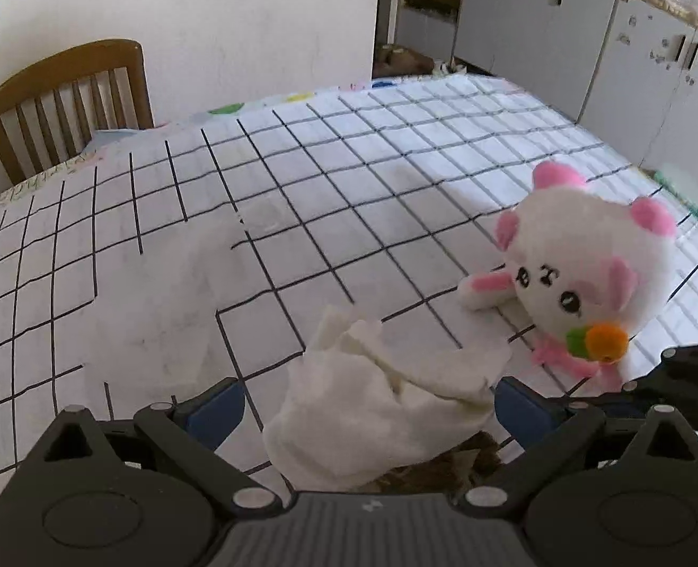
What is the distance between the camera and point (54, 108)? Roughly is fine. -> 0.70 m.
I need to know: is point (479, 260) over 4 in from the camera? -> Yes.
